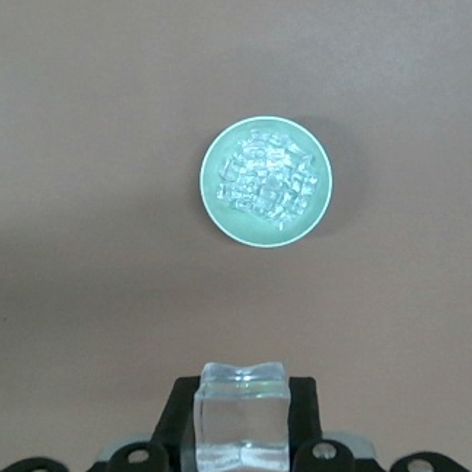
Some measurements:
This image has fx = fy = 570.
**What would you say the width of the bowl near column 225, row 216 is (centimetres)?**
The bowl near column 225, row 216 is roughly 13.7 centimetres across.

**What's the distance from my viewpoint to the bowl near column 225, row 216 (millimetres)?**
The distance between the lens and the bowl near column 225, row 216 is 595 millimetres.

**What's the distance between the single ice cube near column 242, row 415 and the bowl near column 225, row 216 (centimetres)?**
The bowl near column 225, row 216 lies at a distance from the single ice cube near column 242, row 415 of about 45.4 centimetres.

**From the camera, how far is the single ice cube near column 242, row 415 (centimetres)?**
The single ice cube near column 242, row 415 is at a depth of 14.5 centimetres.

